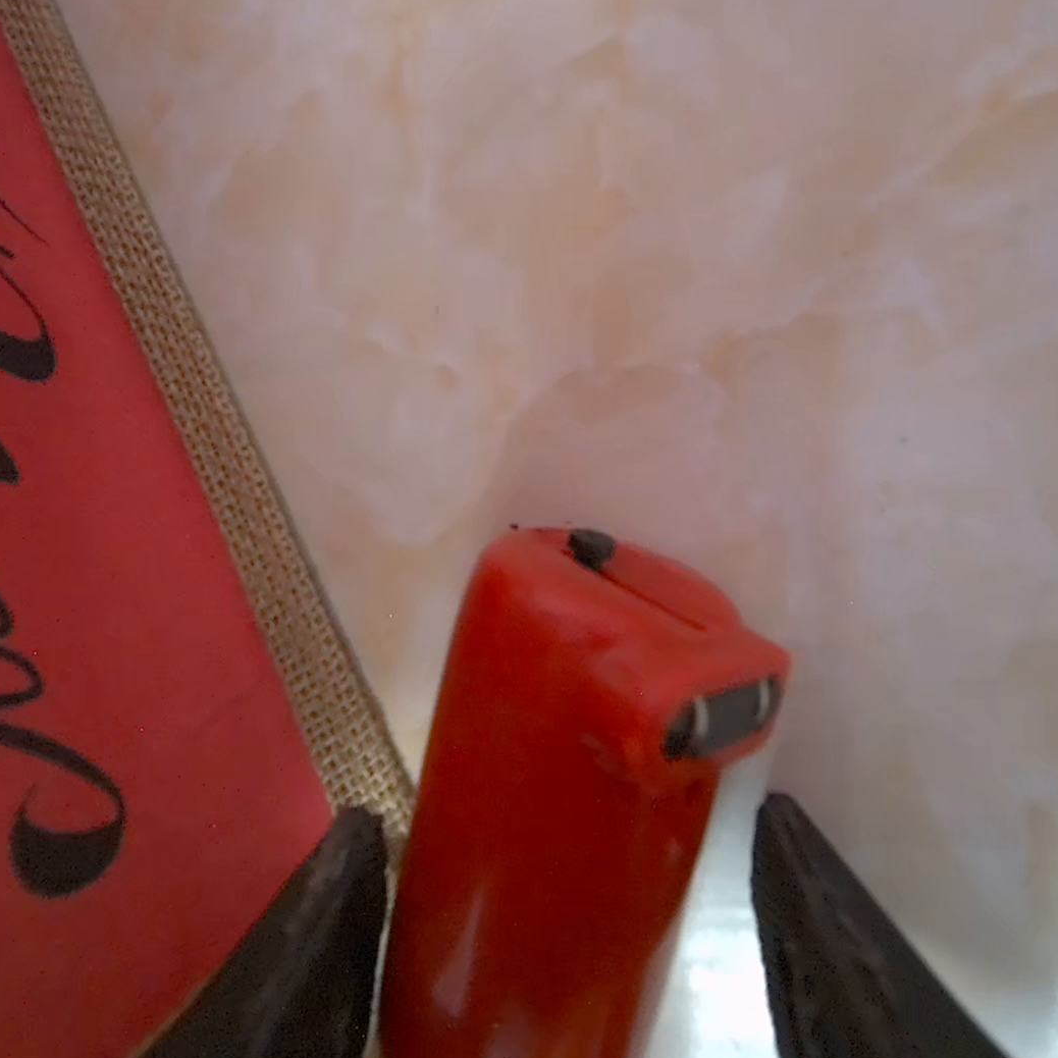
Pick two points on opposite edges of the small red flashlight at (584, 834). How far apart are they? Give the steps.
Physical size ≈ 3.4 cm
Edges: (420, 789), (696, 865)
Size in pixels = √((696 − 420)² + (865 − 789)²) = 286 px
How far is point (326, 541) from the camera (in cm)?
12.9
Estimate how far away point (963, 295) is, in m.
0.08
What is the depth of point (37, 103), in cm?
14.4
